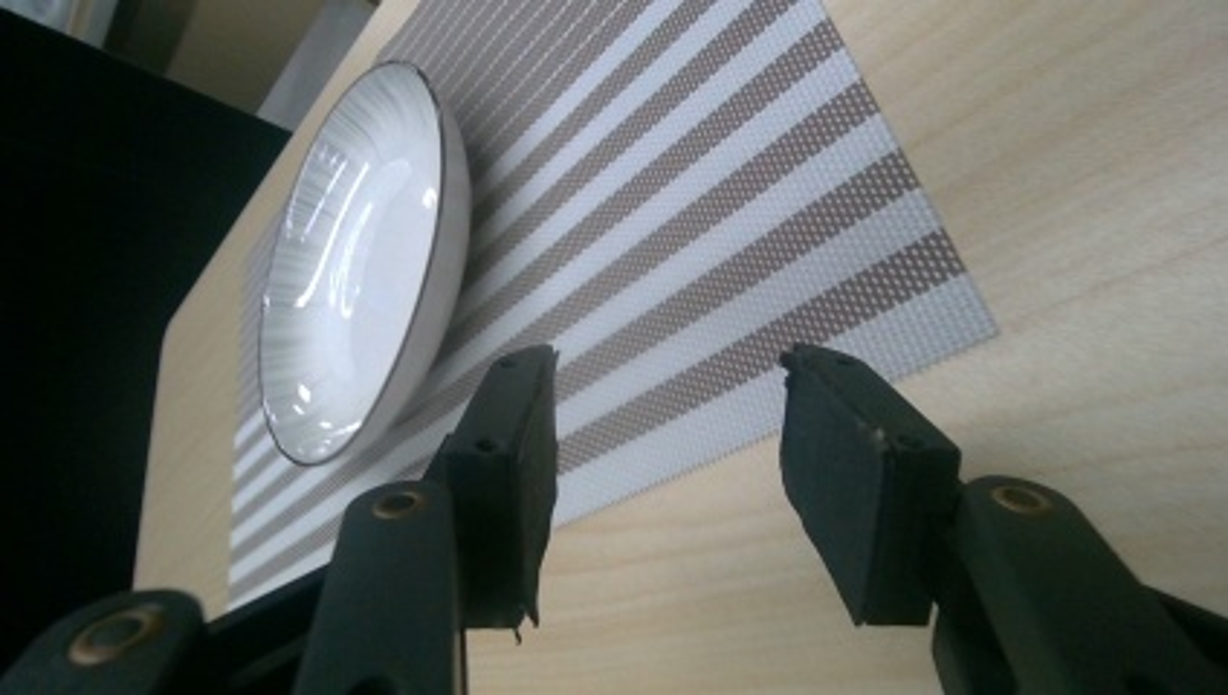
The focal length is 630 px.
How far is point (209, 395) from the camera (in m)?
0.502
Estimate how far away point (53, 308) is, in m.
1.192
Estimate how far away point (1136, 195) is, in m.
0.113
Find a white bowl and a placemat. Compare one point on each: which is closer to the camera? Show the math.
White bowl: pixel (372, 238), depth ≈ 32.2 cm
Placemat: pixel (711, 227), depth ≈ 17.9 cm
Depths: 17.9 < 32.2
Closer to the camera: placemat
